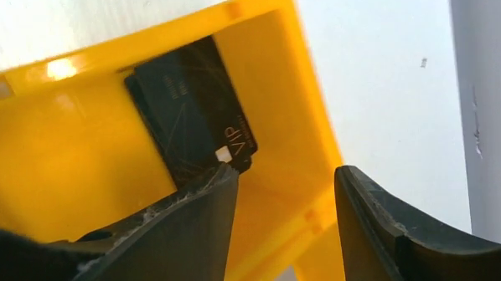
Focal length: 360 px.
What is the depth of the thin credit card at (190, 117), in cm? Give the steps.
True span ≈ 5.7 cm
Edges: (151, 134), (237, 98)
Span in pixels = √((237 − 151)² + (134 − 98)²) = 93 px
Depth = focal length × true span / span in pixels = 360 × 5.7 / 93 = 22.1 cm
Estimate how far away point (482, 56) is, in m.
0.455
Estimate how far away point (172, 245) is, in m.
0.075
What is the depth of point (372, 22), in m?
0.341
